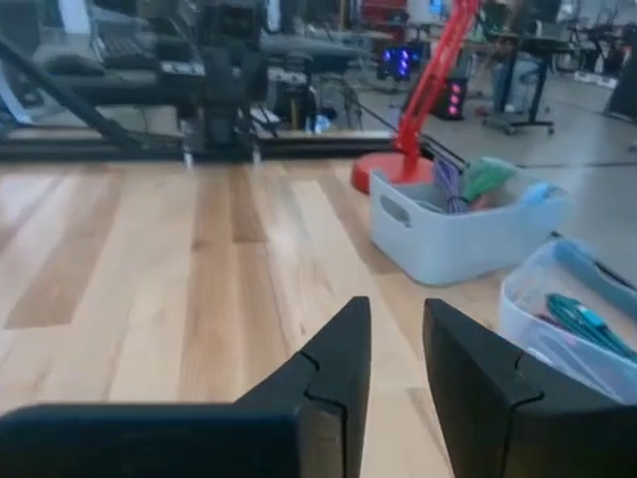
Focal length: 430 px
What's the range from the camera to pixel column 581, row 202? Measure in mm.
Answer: Its depth is about 3175 millimeters.
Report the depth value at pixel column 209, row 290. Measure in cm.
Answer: About 41 centimeters from the camera.
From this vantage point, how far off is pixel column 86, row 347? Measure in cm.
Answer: That's 34 centimeters.
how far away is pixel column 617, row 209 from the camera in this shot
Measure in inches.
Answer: Approximately 121 inches.
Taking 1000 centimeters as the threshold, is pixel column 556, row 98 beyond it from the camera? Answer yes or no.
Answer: no
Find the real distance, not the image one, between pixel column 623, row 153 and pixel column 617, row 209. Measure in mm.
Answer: Roughly 1835 millimeters in a straight line.
